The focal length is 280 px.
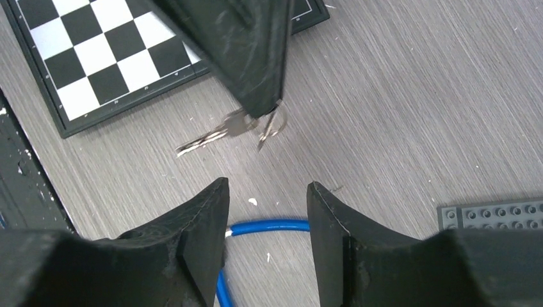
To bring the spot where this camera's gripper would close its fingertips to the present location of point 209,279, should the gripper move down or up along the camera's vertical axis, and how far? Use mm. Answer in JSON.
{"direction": "down", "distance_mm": 31}

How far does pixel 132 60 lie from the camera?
0.295 meters

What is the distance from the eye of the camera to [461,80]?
31.9 cm

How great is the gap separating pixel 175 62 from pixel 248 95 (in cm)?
21.7

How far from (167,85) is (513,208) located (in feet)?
1.287

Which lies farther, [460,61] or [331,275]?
[460,61]

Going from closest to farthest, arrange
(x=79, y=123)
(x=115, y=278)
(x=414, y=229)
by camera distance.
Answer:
(x=115, y=278) < (x=79, y=123) < (x=414, y=229)

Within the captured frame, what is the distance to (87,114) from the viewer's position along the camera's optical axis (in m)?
0.293

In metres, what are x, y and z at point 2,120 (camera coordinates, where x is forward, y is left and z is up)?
(0.311, 0.307, 0.038)

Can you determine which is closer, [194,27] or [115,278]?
[115,278]

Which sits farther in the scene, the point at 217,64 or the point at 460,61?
the point at 460,61

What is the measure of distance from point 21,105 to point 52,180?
9.4 centimetres

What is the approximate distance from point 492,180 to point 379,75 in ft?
0.586

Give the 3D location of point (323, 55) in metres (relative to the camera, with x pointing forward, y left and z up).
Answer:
(0.318, -0.058, 0.113)

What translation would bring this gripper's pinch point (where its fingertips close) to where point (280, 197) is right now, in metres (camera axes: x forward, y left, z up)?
(0.163, -0.012, -0.032)

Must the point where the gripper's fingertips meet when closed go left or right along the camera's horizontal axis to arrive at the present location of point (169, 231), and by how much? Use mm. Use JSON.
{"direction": "left", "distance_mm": 26}

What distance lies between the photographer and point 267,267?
1.018 feet

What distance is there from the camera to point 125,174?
1.023ft

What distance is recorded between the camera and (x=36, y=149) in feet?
1.021

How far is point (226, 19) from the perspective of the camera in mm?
102

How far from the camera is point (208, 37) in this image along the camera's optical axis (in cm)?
10.5

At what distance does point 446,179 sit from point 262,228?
0.714 feet

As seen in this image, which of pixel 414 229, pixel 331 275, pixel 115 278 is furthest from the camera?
pixel 414 229

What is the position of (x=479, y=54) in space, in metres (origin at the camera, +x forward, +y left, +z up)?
(0.320, -0.241, 0.117)

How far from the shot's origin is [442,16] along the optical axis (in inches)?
12.62

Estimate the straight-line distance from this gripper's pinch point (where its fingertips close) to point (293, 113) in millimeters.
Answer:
180
